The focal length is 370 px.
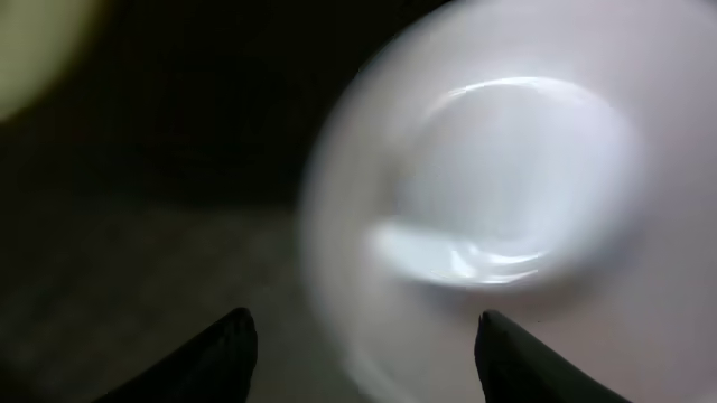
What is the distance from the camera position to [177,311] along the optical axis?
155 mm

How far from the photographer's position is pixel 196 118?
0.132m

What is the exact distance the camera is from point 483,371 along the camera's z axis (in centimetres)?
8.9

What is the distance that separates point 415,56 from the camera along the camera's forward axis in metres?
0.123

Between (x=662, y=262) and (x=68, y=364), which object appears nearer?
(x=662, y=262)

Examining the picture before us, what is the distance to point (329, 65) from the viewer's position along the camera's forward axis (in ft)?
0.410

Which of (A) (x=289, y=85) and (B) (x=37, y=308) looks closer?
(A) (x=289, y=85)

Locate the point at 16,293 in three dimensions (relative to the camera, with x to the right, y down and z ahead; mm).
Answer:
(-149, 40, 156)

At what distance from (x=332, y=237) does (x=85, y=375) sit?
136 mm

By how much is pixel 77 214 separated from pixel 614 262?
0.213m

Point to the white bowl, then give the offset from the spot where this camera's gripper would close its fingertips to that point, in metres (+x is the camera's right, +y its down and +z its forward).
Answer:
[505,224], offset (0.056, -0.025, 0.043)

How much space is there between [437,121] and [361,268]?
0.063 meters

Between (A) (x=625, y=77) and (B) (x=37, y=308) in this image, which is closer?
(A) (x=625, y=77)

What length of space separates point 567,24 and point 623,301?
0.359 feet

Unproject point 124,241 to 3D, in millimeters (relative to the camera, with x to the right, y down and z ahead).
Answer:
(-96, 16, 146)

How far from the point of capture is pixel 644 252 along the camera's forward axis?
0.458ft

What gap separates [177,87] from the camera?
12.9cm

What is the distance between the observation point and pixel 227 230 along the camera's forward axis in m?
0.143
